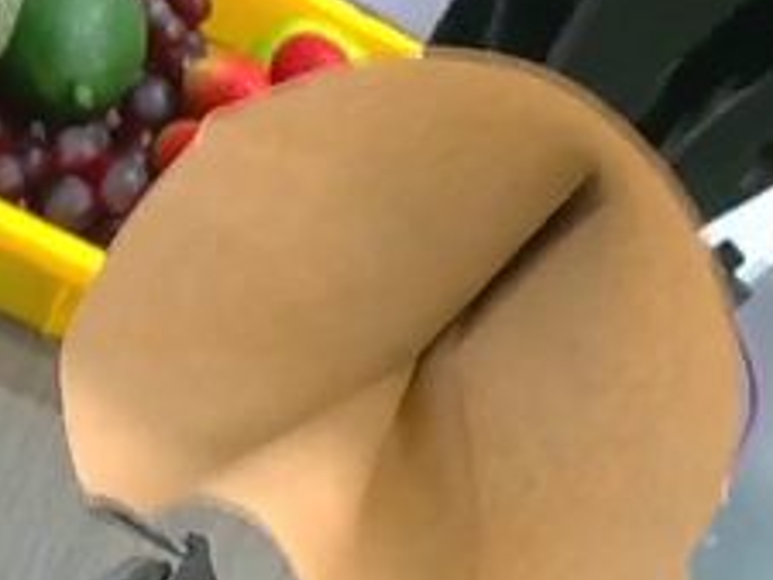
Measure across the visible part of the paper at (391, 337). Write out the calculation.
True span: about 8.8 cm
Edges: (177, 166), (690, 575)
Span in the image = sqrt((690 - 177)^2 + (575 - 166)^2) = 656 px
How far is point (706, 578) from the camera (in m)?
0.67
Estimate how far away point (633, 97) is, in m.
0.22
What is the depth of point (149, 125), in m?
0.57
